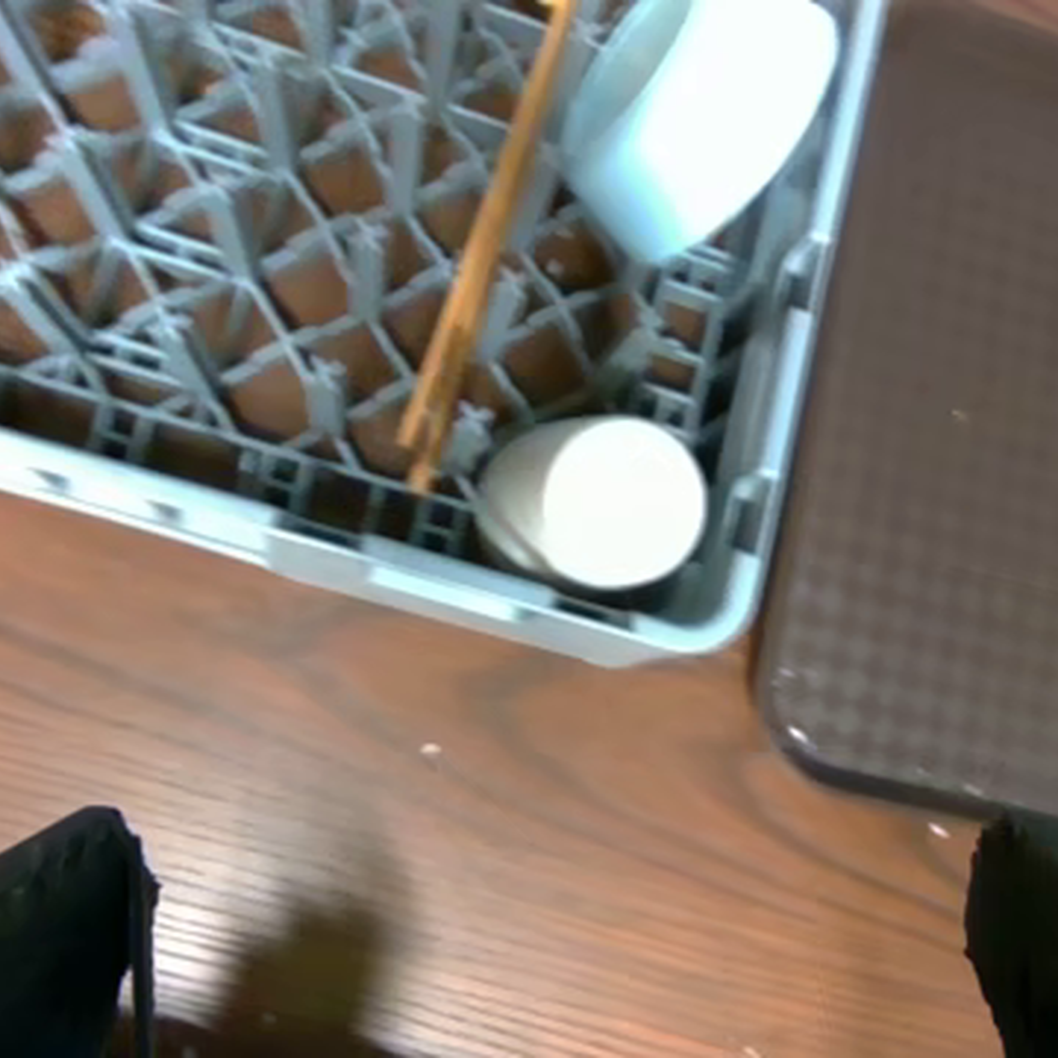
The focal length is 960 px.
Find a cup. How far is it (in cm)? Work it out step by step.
Position in the image: (589, 495)
Opposite edges: (592, 418), (592, 589)
Span in the image = 589 - 418 = 171 px
True span ≈ 5.9 cm
Distance = focal length * true span / span in the image = 960 * 5.9 / 171 = 33.1 cm
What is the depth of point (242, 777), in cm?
39.3
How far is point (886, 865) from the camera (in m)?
0.436
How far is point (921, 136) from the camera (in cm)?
48.9
